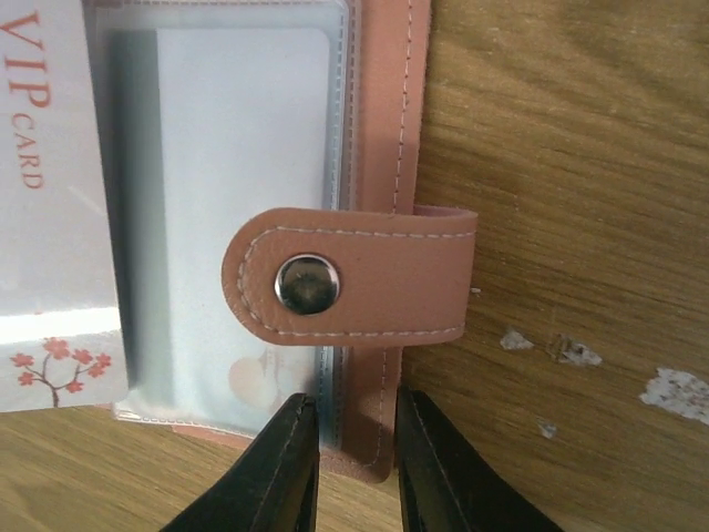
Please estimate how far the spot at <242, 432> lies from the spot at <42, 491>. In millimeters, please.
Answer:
96 millimeters
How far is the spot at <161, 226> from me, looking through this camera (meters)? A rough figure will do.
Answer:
0.09 meters
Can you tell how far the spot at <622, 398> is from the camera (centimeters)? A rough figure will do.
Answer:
8 centimeters
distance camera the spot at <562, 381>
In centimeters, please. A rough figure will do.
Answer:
9 centimeters
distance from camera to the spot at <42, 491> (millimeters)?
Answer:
145 millimeters
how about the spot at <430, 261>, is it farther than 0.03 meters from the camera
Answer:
yes
